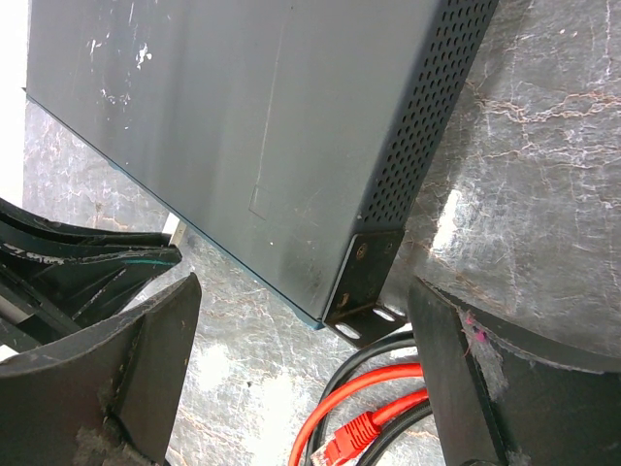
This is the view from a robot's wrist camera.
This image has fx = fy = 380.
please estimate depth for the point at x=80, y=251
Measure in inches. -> 8.9
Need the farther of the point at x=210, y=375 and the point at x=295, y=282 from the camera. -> point at x=210, y=375
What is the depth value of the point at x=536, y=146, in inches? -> 5.6
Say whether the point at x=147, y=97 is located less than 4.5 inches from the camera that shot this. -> No.
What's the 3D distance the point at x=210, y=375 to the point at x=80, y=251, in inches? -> 5.0
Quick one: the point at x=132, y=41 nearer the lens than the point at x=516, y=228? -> No.
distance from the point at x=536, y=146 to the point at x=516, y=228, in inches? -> 1.3
